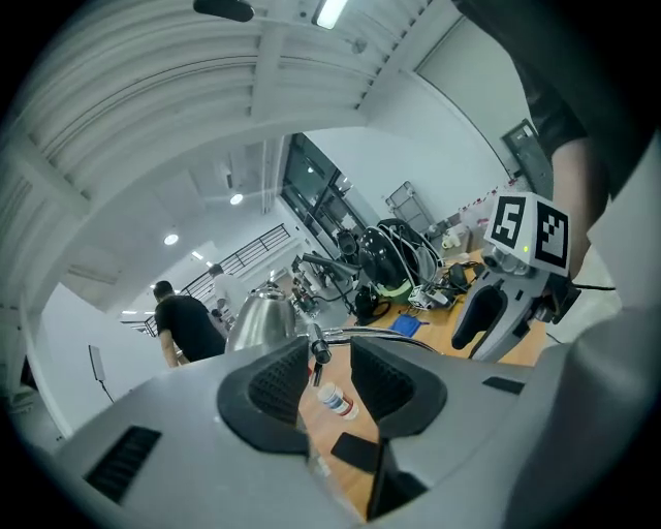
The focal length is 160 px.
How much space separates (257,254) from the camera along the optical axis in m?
5.67

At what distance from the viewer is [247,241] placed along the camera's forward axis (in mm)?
5494

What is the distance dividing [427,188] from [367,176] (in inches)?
46.61

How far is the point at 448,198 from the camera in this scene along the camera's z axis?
2054mm

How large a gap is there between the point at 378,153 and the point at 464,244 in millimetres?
2075

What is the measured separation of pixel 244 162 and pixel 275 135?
129.29 inches

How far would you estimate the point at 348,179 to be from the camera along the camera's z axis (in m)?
3.17

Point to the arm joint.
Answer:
(318, 349)

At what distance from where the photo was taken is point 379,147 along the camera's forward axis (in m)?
2.31

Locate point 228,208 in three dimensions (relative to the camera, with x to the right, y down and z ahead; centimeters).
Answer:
(-379.0, -204.1, 501.2)

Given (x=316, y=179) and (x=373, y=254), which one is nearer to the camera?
(x=373, y=254)

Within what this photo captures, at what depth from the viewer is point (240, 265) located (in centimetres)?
536.3

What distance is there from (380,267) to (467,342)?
0.55m

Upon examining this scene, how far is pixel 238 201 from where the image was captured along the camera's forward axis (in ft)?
16.07

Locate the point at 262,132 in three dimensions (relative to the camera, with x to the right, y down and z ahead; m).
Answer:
(-0.715, -1.371, 1.277)

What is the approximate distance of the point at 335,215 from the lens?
4.71 metres

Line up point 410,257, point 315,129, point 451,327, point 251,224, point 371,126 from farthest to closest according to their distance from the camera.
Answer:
point 251,224, point 371,126, point 315,129, point 410,257, point 451,327

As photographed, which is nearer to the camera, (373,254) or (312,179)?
(373,254)
